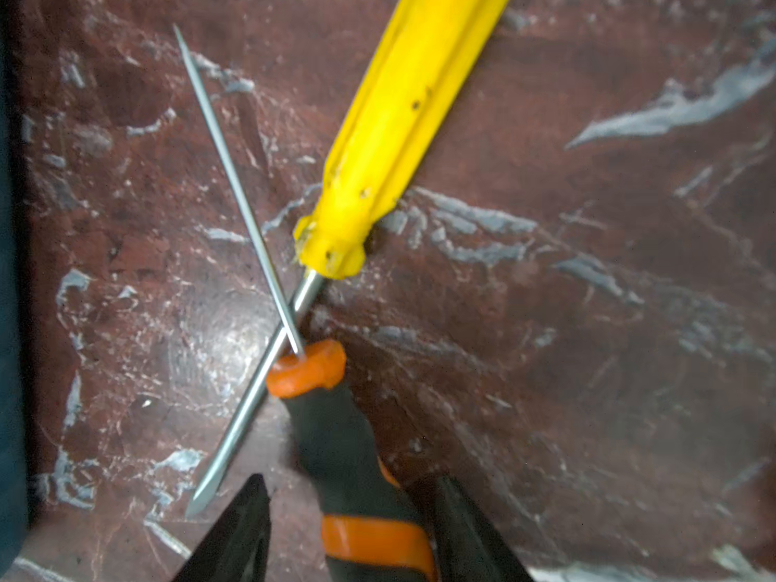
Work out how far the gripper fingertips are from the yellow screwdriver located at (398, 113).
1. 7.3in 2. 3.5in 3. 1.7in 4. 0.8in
2
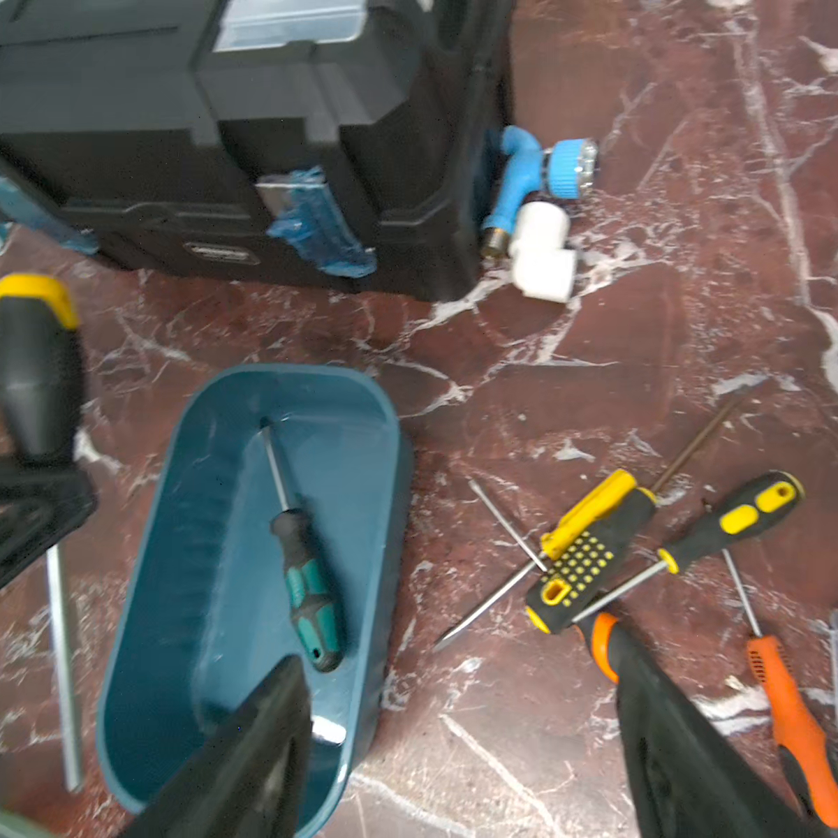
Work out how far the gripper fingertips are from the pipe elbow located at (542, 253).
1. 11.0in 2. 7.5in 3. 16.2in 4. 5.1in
1
